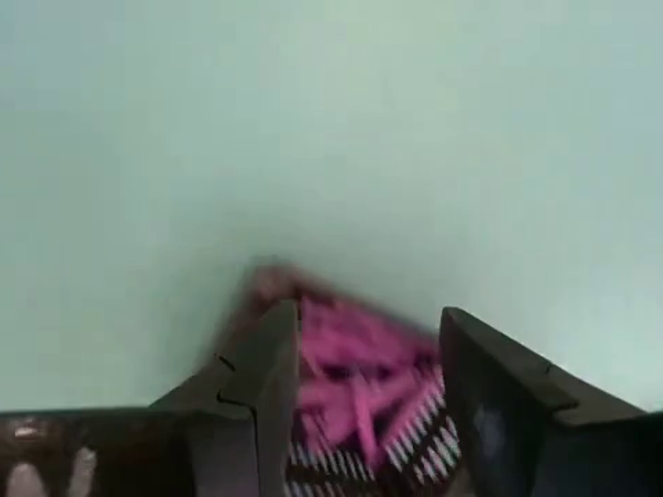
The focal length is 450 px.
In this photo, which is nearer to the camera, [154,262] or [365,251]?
[154,262]

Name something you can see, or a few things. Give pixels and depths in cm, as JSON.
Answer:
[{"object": "black tray", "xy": [431, 445], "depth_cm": 23.8}]

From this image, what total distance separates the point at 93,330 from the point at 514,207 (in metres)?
0.226

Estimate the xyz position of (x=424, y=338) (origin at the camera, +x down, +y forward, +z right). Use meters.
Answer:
(0.048, 0.234, 0.049)

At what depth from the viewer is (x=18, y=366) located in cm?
19.6

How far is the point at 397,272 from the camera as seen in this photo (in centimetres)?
24.1

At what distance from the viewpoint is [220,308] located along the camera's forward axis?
0.706 ft

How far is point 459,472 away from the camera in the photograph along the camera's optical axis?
241 mm

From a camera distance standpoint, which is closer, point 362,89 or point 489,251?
point 362,89

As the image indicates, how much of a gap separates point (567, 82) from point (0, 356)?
1.000 feet

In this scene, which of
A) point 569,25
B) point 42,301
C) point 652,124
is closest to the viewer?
point 42,301

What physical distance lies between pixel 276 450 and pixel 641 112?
284 millimetres

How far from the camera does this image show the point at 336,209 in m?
0.218

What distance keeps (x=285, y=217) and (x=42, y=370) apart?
0.130m

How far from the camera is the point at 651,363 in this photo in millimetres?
337

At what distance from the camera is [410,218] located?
0.763ft

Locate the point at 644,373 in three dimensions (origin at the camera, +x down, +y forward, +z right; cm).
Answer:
(9.6, 33.8, 24.0)

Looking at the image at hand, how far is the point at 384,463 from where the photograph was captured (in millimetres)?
234
